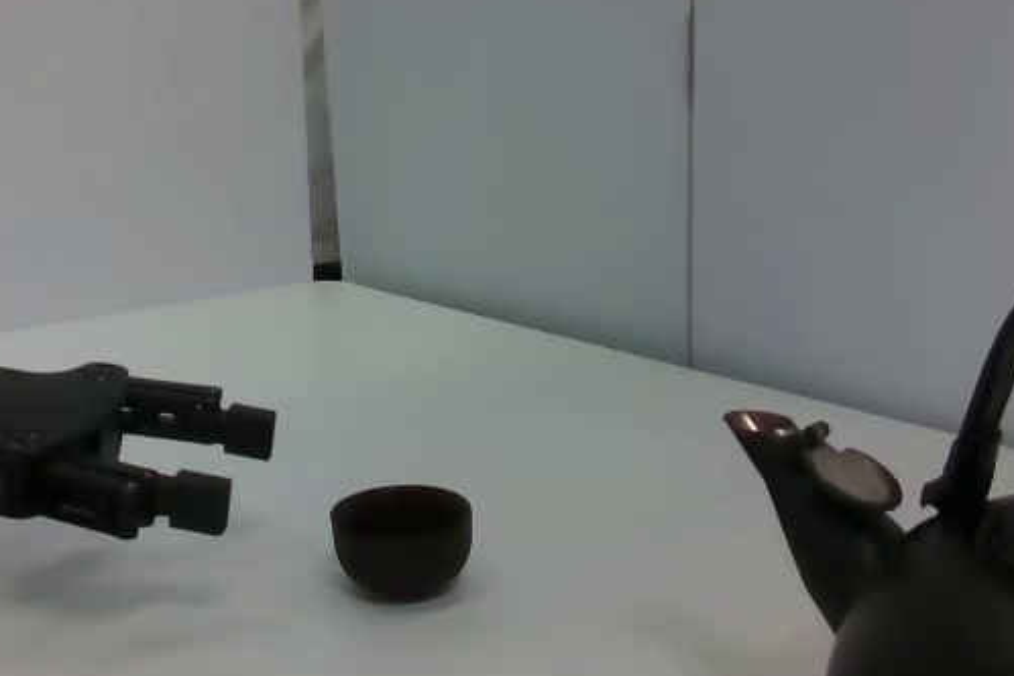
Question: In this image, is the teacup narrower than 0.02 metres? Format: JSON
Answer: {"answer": false}

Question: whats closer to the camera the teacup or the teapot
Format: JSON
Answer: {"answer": "teapot"}

